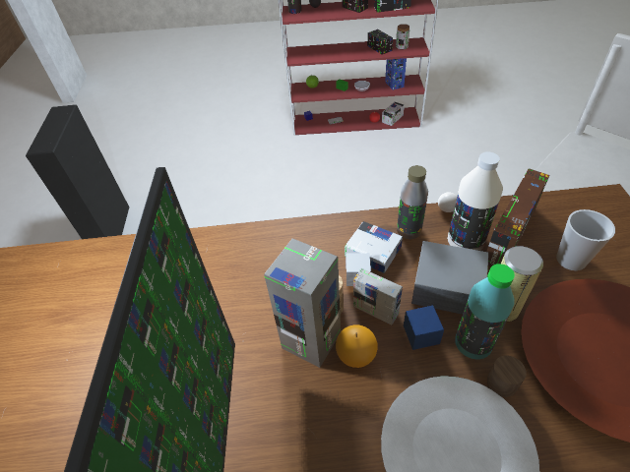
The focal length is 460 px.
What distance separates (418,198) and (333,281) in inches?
10.42

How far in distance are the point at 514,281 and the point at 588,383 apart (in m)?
0.18

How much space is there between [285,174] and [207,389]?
2038mm

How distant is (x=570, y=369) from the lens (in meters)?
0.67

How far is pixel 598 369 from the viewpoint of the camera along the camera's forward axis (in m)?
0.67

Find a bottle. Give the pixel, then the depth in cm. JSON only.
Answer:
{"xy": [485, 313], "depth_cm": 60.6}

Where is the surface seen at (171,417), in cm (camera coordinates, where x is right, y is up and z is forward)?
(-11.8, -15.0, 37.7)

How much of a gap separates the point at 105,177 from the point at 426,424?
1.94 meters

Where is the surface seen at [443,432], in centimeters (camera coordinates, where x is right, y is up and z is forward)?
(17.7, -27.0, 62.6)

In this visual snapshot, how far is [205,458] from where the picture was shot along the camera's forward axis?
18.21 inches

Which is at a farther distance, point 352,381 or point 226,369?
point 352,381

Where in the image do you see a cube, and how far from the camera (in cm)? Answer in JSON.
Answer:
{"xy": [356, 265], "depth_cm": 78.0}

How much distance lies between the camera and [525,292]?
26.43 inches

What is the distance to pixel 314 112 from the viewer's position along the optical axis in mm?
2836

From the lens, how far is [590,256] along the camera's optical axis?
755 mm

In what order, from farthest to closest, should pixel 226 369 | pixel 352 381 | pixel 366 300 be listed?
pixel 366 300
pixel 352 381
pixel 226 369

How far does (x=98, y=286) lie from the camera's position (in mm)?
836

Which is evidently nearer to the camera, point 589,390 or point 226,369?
point 226,369

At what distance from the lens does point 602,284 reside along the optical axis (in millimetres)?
750

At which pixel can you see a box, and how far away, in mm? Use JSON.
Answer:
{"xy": [448, 275], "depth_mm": 733}
